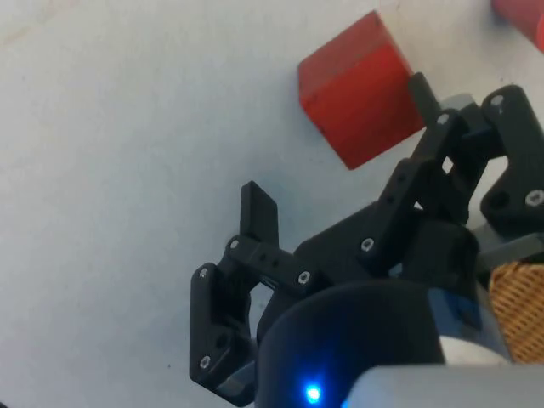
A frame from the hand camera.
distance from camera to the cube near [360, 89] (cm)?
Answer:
The distance from the camera to the cube near [360, 89] is 23.3 cm.
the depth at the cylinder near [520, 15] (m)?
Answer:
The depth of the cylinder near [520, 15] is 0.229 m.
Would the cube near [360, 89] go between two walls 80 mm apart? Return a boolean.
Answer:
true
